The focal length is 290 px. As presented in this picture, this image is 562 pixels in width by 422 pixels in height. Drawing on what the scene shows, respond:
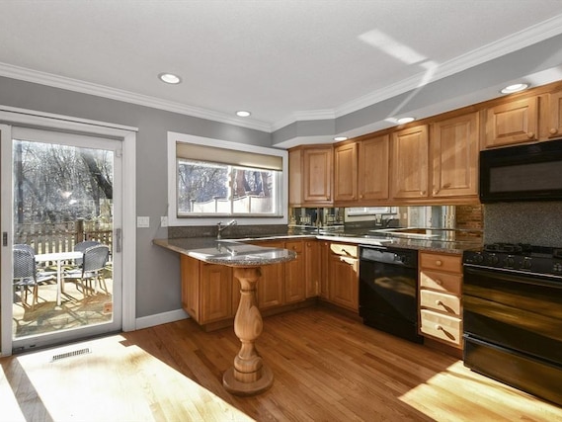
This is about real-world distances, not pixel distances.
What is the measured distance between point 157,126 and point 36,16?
1.37 m

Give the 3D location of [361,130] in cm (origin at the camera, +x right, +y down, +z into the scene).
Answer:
(92, -91, 327)

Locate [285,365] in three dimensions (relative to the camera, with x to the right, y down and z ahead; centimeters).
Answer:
(4, 122, 228)

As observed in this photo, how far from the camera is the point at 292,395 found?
6.26 ft

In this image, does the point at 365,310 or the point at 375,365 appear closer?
the point at 375,365

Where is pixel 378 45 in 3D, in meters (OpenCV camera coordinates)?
(0.71, -1.20, 2.08)

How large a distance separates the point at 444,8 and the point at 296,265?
270 cm

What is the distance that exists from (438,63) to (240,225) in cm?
266

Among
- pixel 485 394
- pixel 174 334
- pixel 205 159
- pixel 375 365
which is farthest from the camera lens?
pixel 205 159

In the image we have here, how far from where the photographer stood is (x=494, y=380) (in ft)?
6.81

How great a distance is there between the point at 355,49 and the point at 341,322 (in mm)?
2644

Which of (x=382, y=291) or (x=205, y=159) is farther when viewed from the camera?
(x=205, y=159)

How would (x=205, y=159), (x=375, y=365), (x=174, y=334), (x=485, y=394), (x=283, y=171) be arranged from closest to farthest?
1. (x=485, y=394)
2. (x=375, y=365)
3. (x=174, y=334)
4. (x=205, y=159)
5. (x=283, y=171)

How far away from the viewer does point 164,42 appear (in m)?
2.04

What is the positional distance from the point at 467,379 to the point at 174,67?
3.31 metres

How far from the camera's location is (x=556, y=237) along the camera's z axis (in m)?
2.23

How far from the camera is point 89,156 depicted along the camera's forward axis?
2.84 meters

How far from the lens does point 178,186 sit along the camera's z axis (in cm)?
329

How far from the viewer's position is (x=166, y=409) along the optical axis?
5.81 feet

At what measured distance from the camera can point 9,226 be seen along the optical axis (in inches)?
96.2

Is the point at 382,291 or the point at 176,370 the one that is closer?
the point at 176,370

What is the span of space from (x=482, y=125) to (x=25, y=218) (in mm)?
4083

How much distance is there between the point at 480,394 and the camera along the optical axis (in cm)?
191
